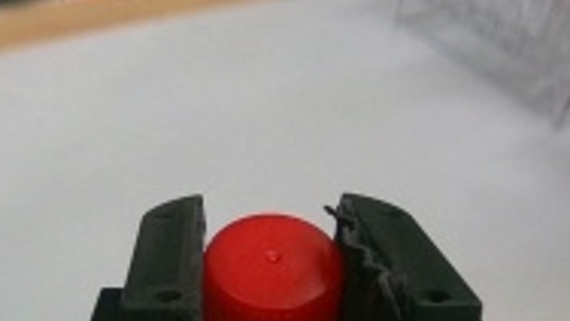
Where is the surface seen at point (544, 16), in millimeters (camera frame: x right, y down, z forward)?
(167, -92, 462)

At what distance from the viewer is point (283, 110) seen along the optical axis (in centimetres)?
41.2

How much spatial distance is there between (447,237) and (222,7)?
26.4 cm

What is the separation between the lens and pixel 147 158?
1.161 feet

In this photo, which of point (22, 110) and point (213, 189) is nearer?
point (213, 189)

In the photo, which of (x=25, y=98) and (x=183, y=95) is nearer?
(x=25, y=98)

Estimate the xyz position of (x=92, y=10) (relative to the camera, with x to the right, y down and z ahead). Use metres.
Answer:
(-0.153, -0.118, 0.522)

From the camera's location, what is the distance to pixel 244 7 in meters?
0.52

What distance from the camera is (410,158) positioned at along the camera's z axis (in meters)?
0.39

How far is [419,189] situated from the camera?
37.1 cm

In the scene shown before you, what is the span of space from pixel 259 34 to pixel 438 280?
1.382 ft

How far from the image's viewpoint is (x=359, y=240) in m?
0.09

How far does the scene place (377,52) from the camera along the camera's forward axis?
1.605 ft

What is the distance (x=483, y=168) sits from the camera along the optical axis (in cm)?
39.6

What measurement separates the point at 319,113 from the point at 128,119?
0.12 m

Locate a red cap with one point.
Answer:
(271, 283)

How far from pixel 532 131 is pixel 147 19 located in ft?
0.95

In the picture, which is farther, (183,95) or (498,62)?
(498,62)
